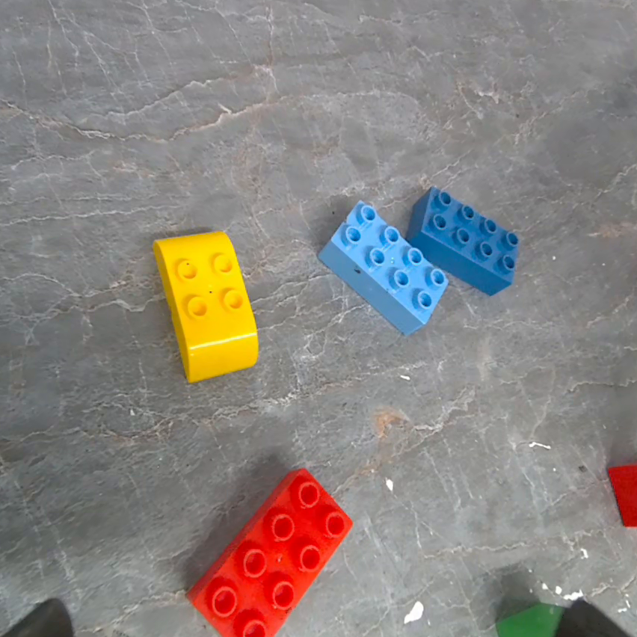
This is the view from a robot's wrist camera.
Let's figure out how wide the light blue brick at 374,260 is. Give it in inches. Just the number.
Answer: 1.4
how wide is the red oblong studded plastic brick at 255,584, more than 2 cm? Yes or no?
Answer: Yes.
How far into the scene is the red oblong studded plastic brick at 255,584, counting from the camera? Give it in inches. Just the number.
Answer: 7.6
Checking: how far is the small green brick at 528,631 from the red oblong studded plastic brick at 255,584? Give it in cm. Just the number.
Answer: 13.2
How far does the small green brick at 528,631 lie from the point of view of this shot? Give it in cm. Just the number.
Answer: 22.9
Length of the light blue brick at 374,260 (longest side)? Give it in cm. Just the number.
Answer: 6.3
